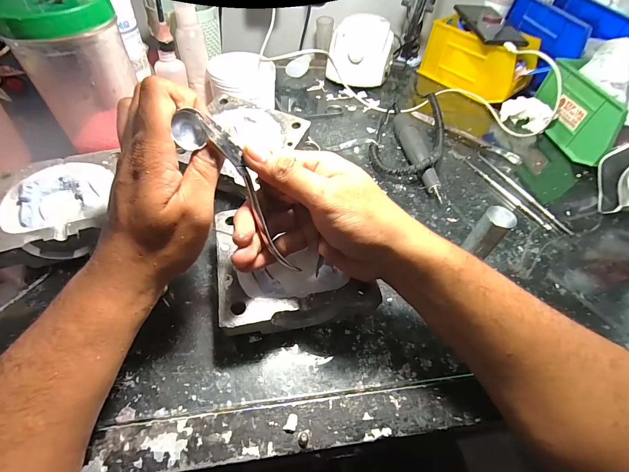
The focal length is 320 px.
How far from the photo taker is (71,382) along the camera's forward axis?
177mm

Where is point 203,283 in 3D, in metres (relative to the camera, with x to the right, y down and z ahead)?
(-0.104, 0.045, 0.295)

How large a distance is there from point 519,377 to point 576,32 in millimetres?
592

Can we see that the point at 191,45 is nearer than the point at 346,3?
Yes

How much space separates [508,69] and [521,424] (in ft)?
1.697

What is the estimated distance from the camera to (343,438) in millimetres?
228

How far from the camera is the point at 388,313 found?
11.55 inches

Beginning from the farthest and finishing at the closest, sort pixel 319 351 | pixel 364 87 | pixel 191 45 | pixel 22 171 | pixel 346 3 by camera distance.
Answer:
1. pixel 346 3
2. pixel 364 87
3. pixel 191 45
4. pixel 22 171
5. pixel 319 351

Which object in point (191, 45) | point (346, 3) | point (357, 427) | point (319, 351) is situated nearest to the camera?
point (357, 427)

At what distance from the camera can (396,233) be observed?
209 mm

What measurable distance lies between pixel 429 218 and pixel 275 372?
0.810 feet

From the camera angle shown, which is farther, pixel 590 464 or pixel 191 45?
pixel 191 45

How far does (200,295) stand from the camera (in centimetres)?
28.7

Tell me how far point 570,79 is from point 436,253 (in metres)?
0.481

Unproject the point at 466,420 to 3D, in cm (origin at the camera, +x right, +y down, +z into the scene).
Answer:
(11.6, 14.2, 24.3)

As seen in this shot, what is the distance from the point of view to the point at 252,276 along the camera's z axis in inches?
10.39

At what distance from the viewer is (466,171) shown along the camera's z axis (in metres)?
0.443

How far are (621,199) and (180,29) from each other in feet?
1.916

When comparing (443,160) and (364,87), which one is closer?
(443,160)

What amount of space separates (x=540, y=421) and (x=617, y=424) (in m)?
0.038

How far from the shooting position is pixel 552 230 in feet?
1.266

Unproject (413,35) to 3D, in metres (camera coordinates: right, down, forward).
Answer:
(0.184, -0.373, 0.603)

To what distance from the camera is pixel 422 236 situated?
0.701 feet
